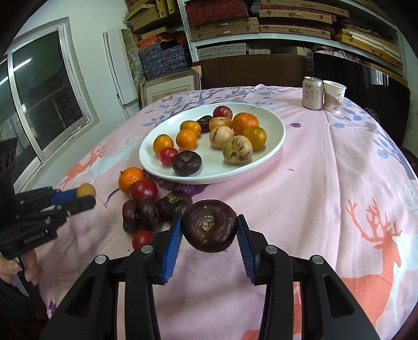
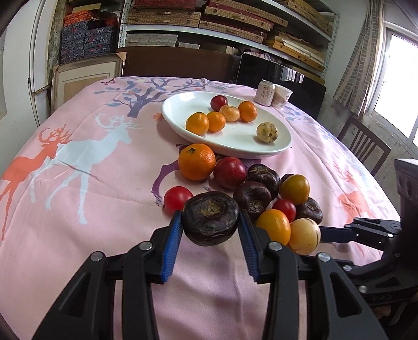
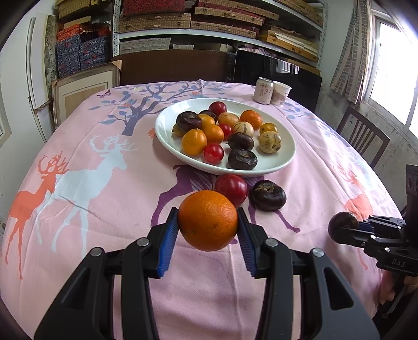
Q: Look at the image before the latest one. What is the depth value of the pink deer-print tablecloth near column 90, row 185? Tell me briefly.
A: Close to 6.2 inches.
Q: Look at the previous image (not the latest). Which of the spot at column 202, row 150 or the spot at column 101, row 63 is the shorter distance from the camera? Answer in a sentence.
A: The spot at column 202, row 150 is the nearer one.
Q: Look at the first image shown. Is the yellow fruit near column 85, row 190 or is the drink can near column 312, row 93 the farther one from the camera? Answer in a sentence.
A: It would be the drink can.
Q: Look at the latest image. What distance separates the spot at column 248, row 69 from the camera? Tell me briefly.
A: 40.5 inches, roughly.
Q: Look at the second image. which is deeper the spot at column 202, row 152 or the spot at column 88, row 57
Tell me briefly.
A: The spot at column 88, row 57, I'd say.
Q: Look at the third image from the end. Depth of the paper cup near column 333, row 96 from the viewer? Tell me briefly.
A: 11.5 inches or so.
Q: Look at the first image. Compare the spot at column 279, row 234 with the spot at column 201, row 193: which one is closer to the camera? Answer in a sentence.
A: The spot at column 279, row 234 is the nearer one.
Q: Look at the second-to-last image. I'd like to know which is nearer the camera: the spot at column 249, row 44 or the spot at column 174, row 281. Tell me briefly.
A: The spot at column 174, row 281, it seems.
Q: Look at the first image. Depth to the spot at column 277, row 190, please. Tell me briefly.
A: About 7.4 inches.
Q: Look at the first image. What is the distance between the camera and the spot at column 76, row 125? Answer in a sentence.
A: I'd estimate 37.8 inches.
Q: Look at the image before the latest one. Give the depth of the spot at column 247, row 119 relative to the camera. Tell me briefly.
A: Roughly 13.8 inches from the viewpoint.
